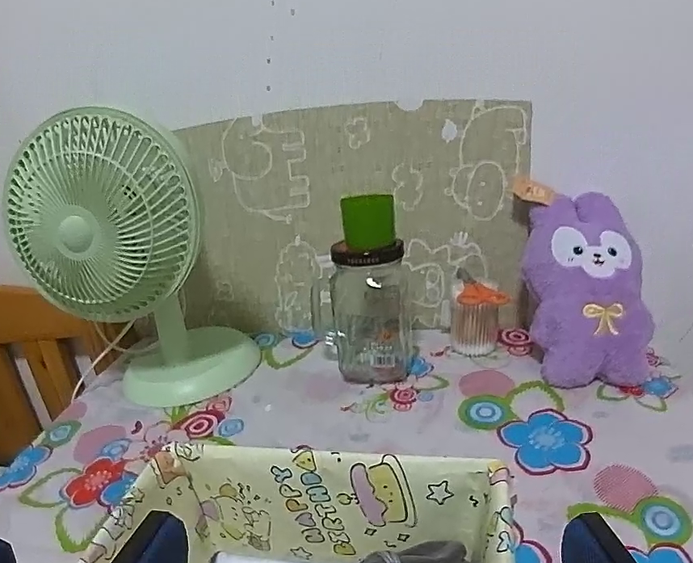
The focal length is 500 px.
Which is nearer in depth, the point at [429, 331] or the point at [100, 442]?
=> the point at [100, 442]
Relative to the camera, is the point at [68, 491] nearer than the point at [512, 179]?
=> yep
Estimate the camera's range to the point at [254, 374].
=> 55.0 centimetres
How far does the camera sit from the point at [533, 46]?
=> 49.7 centimetres
i need the depth for the point at [296, 76]
=> 55.4 centimetres
